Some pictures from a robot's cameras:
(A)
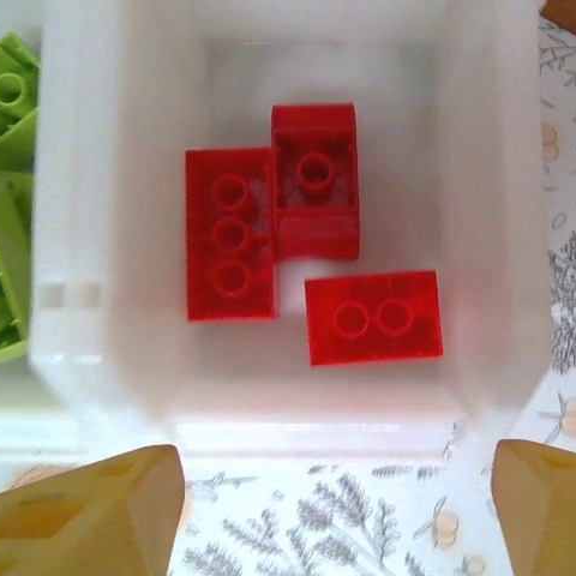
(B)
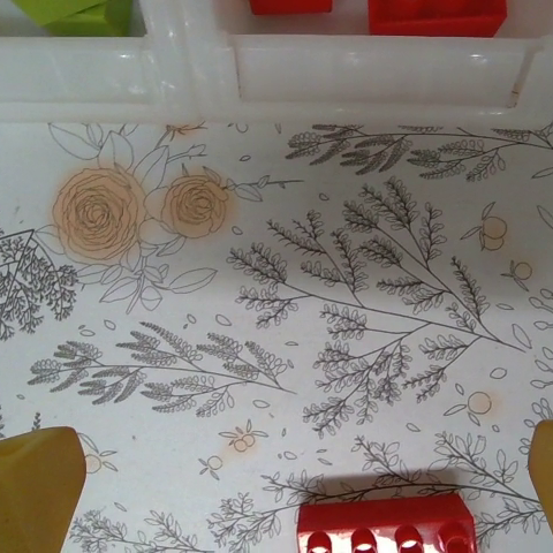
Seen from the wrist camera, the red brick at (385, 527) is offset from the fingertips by 2.9cm right.
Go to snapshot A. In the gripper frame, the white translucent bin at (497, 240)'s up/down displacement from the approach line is 3.1cm up.
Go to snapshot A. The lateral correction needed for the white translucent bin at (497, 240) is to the right.
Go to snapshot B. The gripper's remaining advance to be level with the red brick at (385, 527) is 3.7cm.
